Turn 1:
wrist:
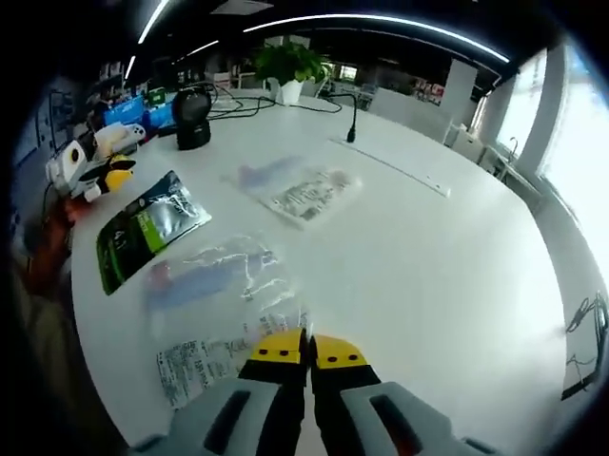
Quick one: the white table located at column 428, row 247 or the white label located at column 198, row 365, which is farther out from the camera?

The white table

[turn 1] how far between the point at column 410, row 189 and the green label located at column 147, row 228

39.6 centimeters

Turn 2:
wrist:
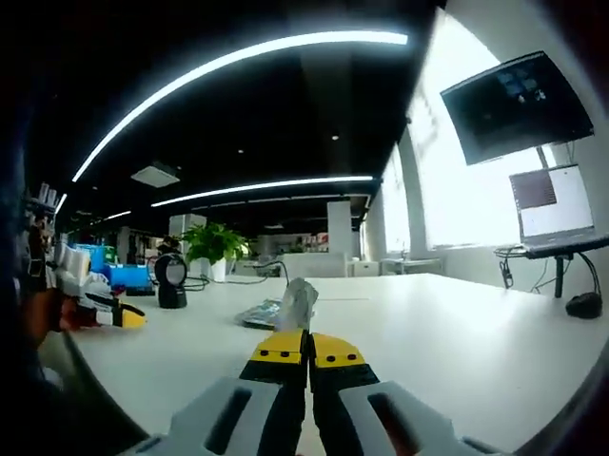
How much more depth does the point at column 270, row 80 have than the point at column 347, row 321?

136.7 centimeters

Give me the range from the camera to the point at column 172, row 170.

318.5 centimeters

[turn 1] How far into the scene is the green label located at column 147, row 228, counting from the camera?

17.2 centimeters

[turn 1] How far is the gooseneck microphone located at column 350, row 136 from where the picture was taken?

43.5 centimeters

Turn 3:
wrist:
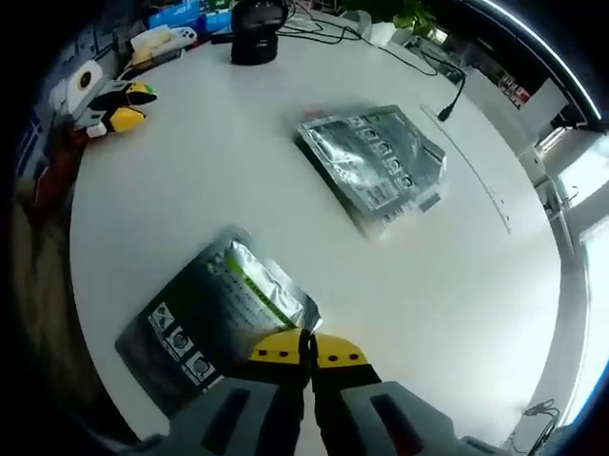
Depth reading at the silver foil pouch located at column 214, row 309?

11.4 centimeters

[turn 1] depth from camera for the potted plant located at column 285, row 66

59.8 centimeters

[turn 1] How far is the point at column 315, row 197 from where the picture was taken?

26.3 centimeters

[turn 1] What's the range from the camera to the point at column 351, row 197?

27.5 centimeters

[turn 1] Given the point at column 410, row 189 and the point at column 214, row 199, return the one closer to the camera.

The point at column 214, row 199

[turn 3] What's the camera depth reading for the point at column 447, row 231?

18.6 centimeters

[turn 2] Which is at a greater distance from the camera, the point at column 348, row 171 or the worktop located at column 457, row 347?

The point at column 348, row 171

